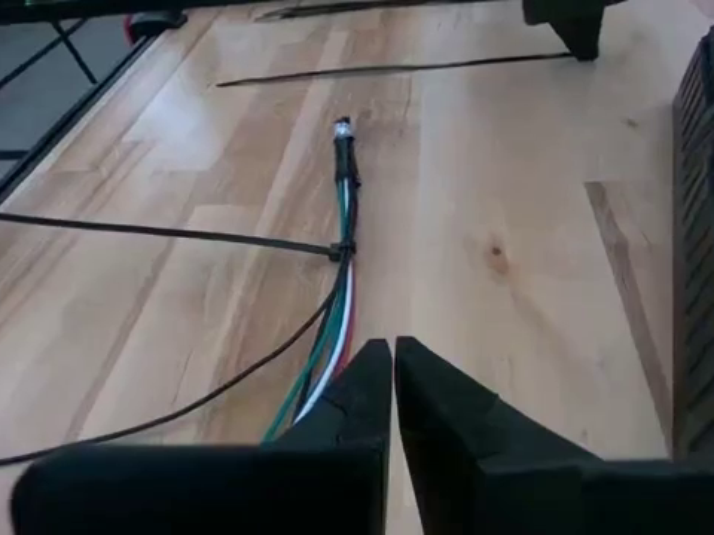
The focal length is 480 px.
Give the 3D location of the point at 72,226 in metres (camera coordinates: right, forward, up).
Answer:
(-0.174, 0.287, 0.025)

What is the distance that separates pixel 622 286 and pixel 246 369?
170 mm

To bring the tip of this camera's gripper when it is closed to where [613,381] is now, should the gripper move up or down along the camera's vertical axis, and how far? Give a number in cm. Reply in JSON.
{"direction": "down", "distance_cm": 2.5}

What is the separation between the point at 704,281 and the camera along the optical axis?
0.585 ft

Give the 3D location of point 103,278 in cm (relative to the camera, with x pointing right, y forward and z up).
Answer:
(-13.6, 25.4, -0.6)

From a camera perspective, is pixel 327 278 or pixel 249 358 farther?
pixel 327 278

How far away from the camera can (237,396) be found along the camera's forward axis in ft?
0.649

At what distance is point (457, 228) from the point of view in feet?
0.828

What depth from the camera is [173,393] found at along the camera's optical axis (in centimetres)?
20.2

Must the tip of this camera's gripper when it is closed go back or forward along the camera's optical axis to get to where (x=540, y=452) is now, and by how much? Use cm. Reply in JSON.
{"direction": "back", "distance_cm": 5.1}

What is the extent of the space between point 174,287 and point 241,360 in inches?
2.48

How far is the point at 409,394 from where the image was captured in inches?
3.42

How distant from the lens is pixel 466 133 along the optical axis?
0.311 metres

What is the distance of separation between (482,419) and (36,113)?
2.660 m

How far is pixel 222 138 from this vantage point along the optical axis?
0.339 m

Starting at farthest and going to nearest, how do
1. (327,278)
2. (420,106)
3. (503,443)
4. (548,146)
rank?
(420,106), (548,146), (327,278), (503,443)

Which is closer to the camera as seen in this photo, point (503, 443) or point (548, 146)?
point (503, 443)

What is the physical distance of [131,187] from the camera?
0.309 meters

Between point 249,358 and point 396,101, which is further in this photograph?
point 396,101

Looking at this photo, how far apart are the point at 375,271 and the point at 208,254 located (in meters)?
0.092

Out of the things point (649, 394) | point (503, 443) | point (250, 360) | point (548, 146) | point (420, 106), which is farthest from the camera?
point (420, 106)

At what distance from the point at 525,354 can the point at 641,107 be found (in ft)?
0.696

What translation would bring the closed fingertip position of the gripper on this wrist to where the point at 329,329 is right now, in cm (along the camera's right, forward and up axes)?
(-2.0, 10.3, -0.8)

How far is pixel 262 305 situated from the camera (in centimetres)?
23.0

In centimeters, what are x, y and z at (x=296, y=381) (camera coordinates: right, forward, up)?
(-2.5, 19.8, -4.7)

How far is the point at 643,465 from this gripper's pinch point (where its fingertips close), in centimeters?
7.6

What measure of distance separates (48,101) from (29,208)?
2.402m
